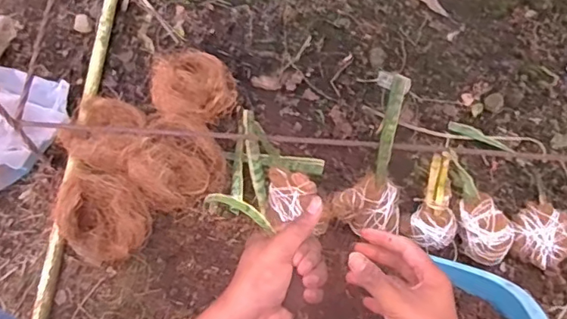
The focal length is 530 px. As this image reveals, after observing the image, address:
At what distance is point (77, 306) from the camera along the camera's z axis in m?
0.719

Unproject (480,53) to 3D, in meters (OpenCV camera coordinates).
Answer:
(0.349, -0.185, 0.962)

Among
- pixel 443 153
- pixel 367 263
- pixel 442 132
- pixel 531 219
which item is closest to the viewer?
pixel 367 263

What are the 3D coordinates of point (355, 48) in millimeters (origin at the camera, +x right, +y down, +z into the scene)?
(127, -196, 959)

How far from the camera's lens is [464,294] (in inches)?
28.80

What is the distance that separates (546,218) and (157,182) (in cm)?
56.2

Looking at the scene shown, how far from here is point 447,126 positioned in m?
0.882

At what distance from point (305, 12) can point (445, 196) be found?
0.455m

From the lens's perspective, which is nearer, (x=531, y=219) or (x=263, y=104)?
(x=531, y=219)

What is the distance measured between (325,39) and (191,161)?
14.01 inches

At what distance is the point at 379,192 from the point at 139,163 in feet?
1.127

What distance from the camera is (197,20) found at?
0.984 meters

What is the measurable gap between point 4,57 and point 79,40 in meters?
0.132

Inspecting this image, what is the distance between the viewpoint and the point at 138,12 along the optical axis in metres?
0.990

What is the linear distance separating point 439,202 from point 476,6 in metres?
0.463

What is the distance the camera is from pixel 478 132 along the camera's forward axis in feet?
2.865

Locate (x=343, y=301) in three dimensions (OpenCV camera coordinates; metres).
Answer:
(0.083, 0.199, 0.722)

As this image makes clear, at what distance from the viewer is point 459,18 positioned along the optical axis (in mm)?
997

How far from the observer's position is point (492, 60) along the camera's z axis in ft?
3.134

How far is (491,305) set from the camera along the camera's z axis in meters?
0.731

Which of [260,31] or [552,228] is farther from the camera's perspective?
[260,31]

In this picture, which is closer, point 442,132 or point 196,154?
point 196,154

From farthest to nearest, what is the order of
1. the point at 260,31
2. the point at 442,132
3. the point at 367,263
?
the point at 260,31, the point at 442,132, the point at 367,263
